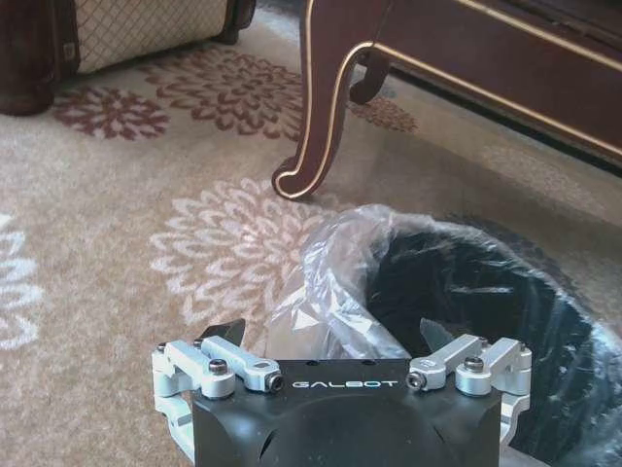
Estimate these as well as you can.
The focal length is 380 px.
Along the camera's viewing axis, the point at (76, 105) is 75.7 cm out.
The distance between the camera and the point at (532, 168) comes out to 137.1 cm.
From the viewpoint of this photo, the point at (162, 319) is 47.4 cm away.
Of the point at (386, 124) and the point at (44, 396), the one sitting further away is the point at (386, 124).
